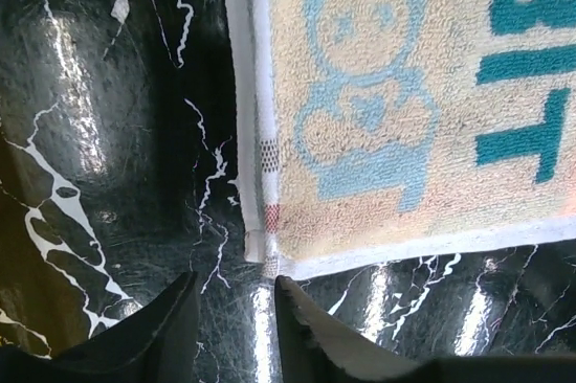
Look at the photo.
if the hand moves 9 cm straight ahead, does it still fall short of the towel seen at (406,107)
no
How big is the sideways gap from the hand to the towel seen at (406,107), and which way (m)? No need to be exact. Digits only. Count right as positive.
+0.06
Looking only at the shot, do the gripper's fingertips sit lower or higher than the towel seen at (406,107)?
lower
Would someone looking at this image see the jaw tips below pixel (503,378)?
no
